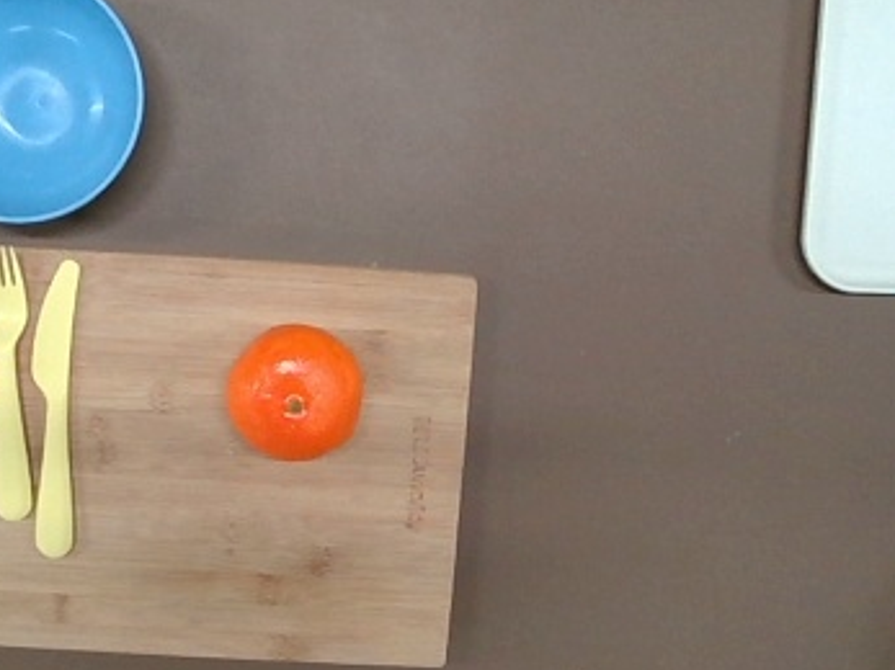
**Question:** If you swept your gaze across the photo from one side edge to the other, which edge, left or right, should you start from to reach the orange seen at <297, 380> as early as possible?
**Answer:** left

**Question:** Which side of the orange seen at <297, 380> would I tap, right or left as seen in the image, to move it farther from the yellow fork seen at <6, 313>?
**Answer:** left

**Question:** To move the yellow fork seen at <6, 313> toward the frame edge it is already nearest, should the wrist yaw right or left?
**Answer:** right

